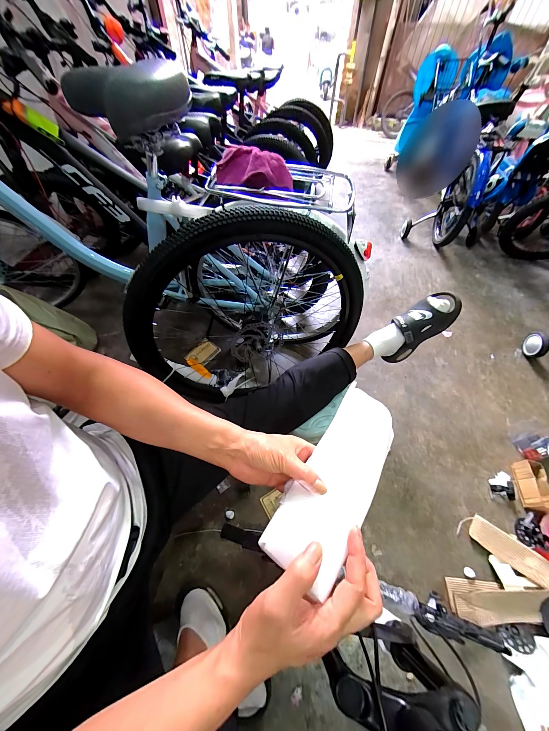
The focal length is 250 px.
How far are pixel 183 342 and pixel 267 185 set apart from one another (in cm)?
75.0

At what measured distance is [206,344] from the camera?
1096 millimetres

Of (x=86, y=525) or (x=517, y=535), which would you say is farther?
(x=517, y=535)

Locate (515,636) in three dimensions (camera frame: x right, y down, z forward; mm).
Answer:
(574, 646, 606)

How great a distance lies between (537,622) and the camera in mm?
619

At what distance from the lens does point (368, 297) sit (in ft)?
4.36

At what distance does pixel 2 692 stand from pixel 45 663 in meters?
0.03

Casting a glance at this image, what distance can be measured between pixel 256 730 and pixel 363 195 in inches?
111.23

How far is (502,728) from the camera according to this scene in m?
0.53

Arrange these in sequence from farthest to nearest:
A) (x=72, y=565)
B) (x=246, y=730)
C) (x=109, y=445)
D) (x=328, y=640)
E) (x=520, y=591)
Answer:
(x=520, y=591), (x=246, y=730), (x=109, y=445), (x=72, y=565), (x=328, y=640)

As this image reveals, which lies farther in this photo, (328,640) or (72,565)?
(72,565)

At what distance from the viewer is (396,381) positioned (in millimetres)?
1047

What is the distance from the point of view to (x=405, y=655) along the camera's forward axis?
1.258 feet

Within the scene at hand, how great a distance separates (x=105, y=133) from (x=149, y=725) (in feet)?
4.56

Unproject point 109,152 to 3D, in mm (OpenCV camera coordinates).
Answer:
(-606, -786, 938)

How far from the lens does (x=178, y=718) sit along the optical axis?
0.21m

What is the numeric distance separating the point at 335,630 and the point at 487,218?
232.7 cm

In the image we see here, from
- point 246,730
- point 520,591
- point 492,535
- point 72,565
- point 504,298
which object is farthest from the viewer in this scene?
point 504,298

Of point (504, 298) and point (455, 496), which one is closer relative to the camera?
point (455, 496)

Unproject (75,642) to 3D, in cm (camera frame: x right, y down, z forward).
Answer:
(-20.3, 28.3, 26.0)

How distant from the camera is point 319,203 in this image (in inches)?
22.37

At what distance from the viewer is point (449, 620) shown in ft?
1.82

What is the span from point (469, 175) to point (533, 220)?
1.673 feet
